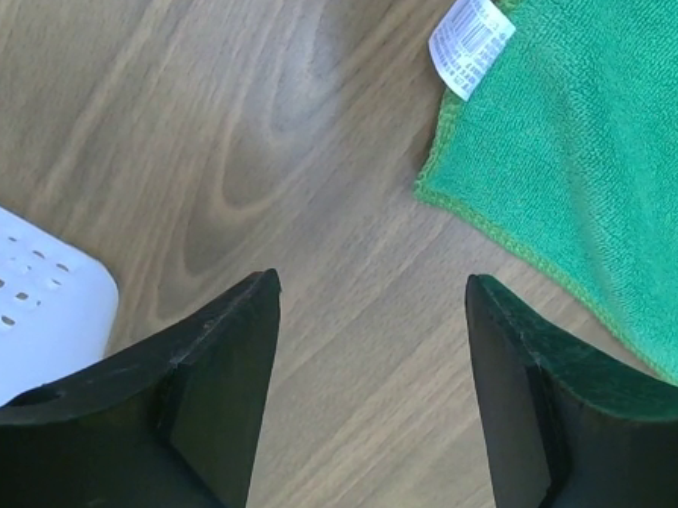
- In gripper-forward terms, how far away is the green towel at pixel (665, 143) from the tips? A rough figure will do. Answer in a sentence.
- Only counting the approach direction, the green towel is forward of the fingertip plane by 5 centimetres.
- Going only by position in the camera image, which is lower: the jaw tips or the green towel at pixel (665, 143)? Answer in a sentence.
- The jaw tips are lower in the camera image.
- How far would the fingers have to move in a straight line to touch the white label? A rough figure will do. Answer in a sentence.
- The Euclidean distance from the gripper fingertips to the white label is 8 centimetres.
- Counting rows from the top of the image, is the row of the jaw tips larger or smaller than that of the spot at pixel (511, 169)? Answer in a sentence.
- The row number is larger for the jaw tips.
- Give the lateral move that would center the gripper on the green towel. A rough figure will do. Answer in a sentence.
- I need to move sideways to line up with the green towel, and the move is 9 centimetres to the right.
